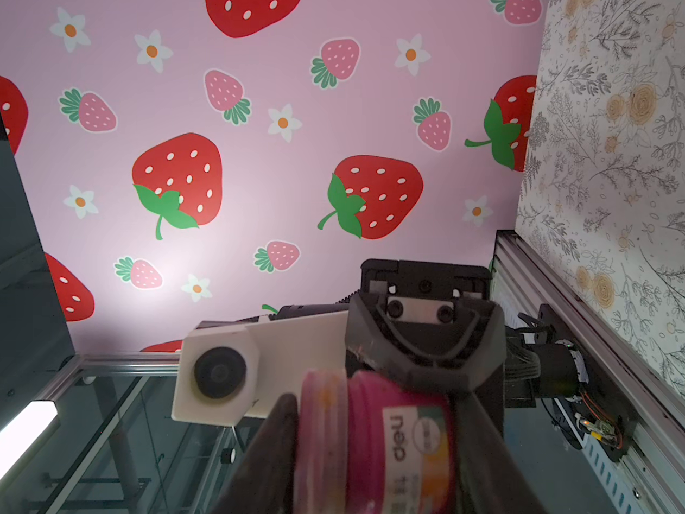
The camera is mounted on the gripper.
[request] Report the depth value at the paint jar seen at <375, 464>. Give it in inches. Round it. Digits only.
[reply] 3
